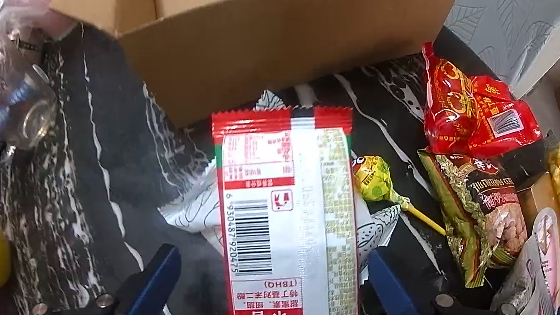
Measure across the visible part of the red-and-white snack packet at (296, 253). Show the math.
Real size ≈ 5.2 cm
Edge pixels: (224, 257), (357, 250)
Apparent size = √((357 - 224)² + (257 - 250)²) = 133 px
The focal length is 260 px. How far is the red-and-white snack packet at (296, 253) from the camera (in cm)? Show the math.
Depth = focal length · real size / apparent size = 260 · 5.2 / 133 = 10.2 cm
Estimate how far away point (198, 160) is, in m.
0.159
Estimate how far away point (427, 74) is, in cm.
13.5
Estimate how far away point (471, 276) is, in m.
0.096
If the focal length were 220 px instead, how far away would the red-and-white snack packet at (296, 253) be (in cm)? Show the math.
Depth = focal length · real size / apparent size = 220 · 5.2 / 133 = 8.6 cm
